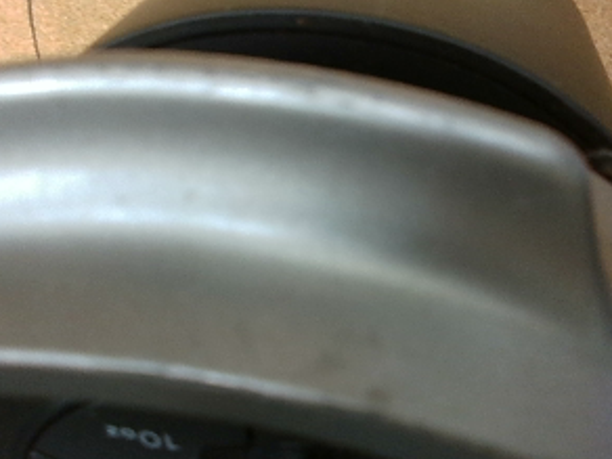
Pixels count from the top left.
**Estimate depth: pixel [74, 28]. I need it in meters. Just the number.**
0.389

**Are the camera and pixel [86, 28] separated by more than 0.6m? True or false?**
False.

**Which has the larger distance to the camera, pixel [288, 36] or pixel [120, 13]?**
pixel [120, 13]

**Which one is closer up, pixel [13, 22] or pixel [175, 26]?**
pixel [175, 26]

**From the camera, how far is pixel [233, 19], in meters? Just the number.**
0.080

